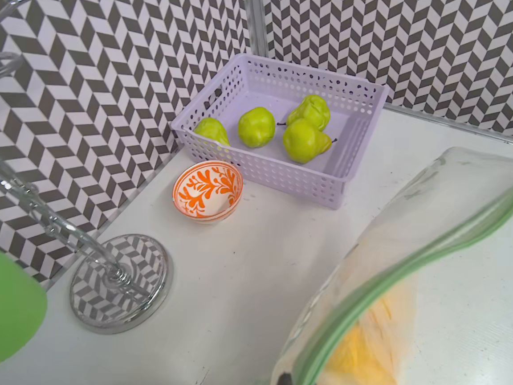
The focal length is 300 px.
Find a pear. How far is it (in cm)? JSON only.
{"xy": [306, 141], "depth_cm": 52.9}
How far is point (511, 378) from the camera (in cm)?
36.5
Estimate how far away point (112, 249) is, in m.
0.459
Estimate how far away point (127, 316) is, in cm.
41.6
